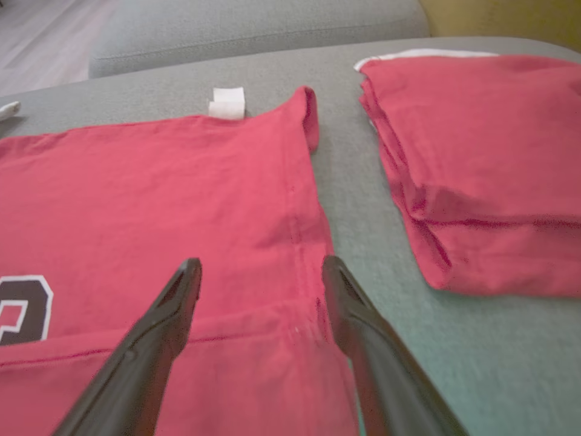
Of the garment at pixel 110,182 and the spot at 438,312, the more distant from the viewpoint is the garment at pixel 110,182.
The distance from the camera to the spot at 108,92 is 11.0 inches.
The spot at 391,18 lies at roughly 17.7 inches from the camera.
Comparing the spot at 429,127 and the spot at 325,58, the more distant object is the spot at 325,58.
The segment joining the spot at 316,19 and the garment at pixel 110,182 has a length of 15.4 inches.
